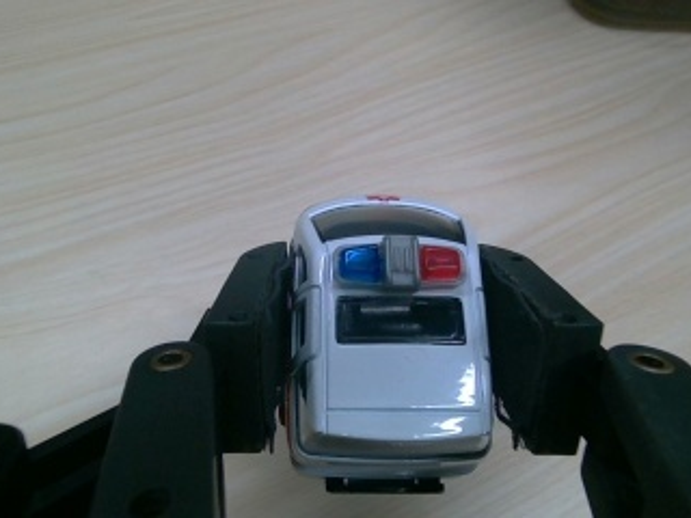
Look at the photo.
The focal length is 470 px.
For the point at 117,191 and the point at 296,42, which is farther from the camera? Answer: the point at 296,42
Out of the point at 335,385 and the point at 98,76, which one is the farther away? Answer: the point at 98,76
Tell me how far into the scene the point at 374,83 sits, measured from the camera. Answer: approx. 23 cm
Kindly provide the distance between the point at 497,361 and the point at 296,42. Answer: approx. 21 cm
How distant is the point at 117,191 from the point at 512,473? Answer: approx. 18 cm
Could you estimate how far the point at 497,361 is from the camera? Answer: approx. 9 cm
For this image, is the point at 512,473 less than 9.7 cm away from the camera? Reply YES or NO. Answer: NO
